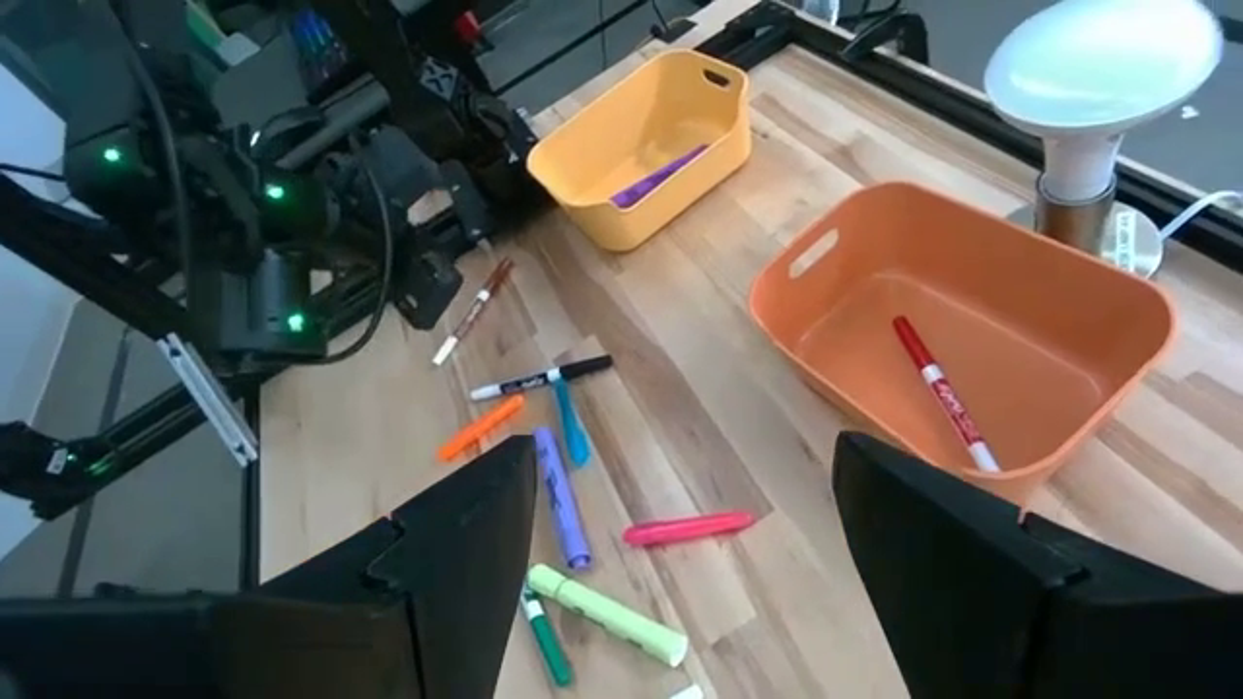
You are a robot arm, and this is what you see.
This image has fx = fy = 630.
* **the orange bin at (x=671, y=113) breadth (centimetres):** 20.9
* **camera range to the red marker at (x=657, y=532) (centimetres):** 41.8
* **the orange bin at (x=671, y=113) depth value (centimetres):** 67.6
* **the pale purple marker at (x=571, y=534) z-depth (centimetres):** 43.6
